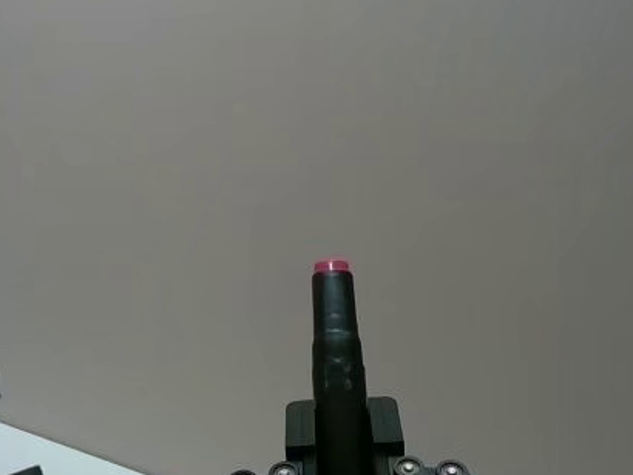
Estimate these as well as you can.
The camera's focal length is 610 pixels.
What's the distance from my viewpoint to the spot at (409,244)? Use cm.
40.1

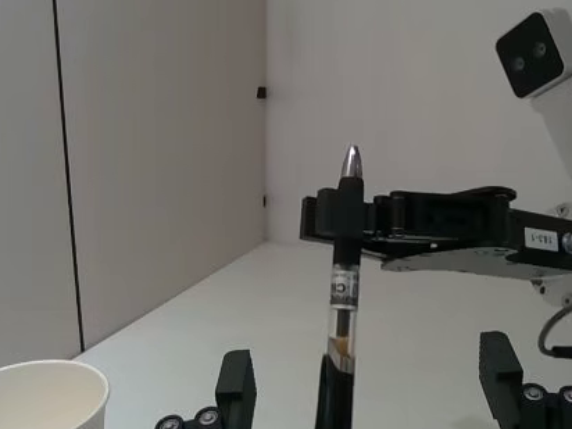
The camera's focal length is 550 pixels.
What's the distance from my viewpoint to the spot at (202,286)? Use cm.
76.3

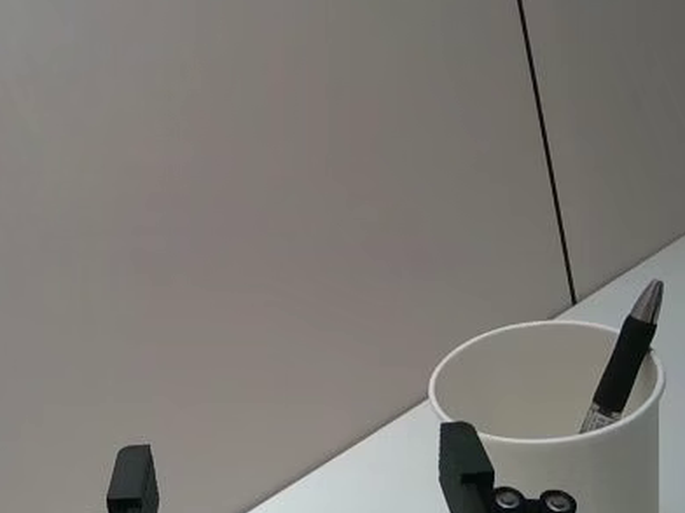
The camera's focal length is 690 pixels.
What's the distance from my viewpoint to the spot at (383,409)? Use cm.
46.6

